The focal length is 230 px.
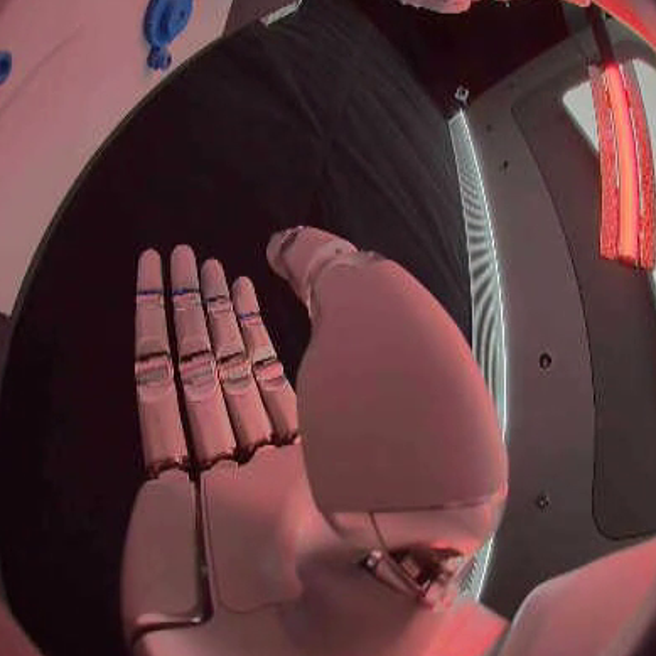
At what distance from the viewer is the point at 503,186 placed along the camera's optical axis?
1472 millimetres

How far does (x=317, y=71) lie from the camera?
32.66 inches

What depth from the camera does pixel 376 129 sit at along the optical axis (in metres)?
1.054

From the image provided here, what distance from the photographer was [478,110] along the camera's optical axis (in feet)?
5.745

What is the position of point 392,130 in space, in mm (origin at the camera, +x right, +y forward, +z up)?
(405, 1153, 955)

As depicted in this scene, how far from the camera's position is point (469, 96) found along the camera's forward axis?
1810mm

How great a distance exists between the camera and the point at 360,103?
996 millimetres

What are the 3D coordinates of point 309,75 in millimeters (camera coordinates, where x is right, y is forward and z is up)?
(-73, 790, 933)

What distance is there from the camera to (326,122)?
0.818m

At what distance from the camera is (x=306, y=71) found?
0.781 m

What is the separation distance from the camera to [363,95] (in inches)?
40.75
